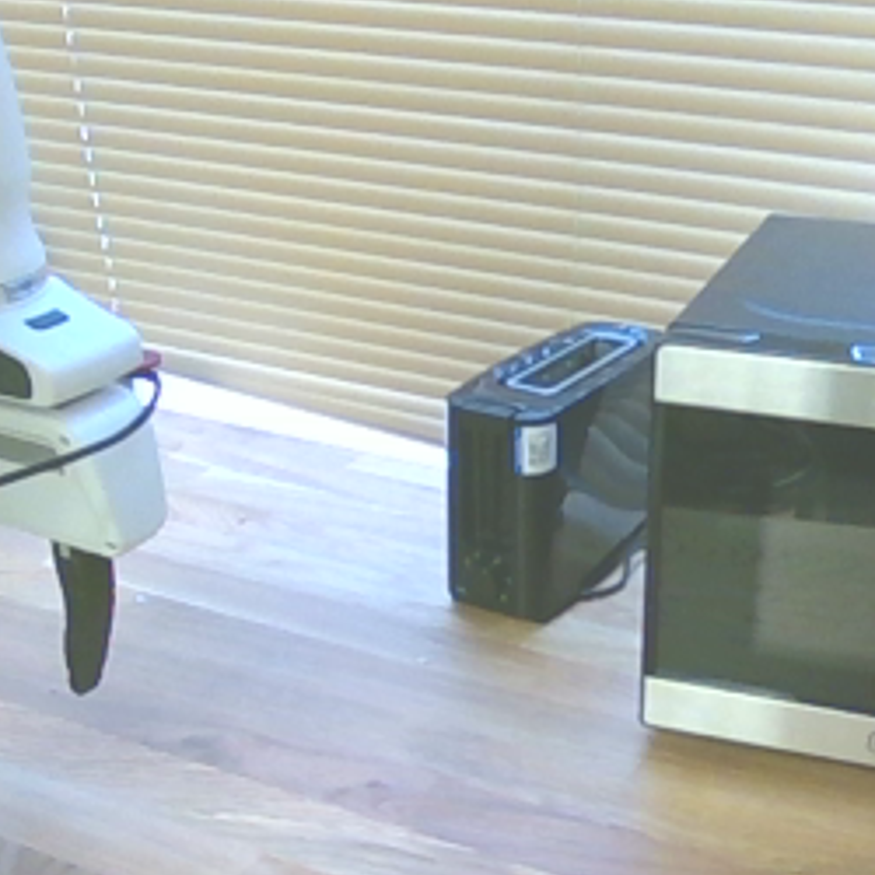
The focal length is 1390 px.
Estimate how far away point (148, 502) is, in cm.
66.5
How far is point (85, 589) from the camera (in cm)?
70.1
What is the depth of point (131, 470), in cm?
65.1
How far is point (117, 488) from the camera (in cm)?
64.5
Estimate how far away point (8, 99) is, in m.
0.605
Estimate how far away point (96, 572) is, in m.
0.703
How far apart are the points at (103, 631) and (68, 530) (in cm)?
7.8
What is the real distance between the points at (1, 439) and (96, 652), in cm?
12.5
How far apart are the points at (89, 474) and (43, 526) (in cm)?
5.7
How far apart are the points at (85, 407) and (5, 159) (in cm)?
11.1
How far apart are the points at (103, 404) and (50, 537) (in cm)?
8.6
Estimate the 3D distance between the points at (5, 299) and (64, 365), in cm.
4.6
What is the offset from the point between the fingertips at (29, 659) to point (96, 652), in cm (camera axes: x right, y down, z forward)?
4.7, -0.4, -3.0
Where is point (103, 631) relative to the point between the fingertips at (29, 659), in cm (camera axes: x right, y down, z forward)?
5.1, -1.5, -3.2
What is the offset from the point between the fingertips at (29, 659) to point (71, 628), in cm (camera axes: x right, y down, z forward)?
4.0, -1.7, -4.7
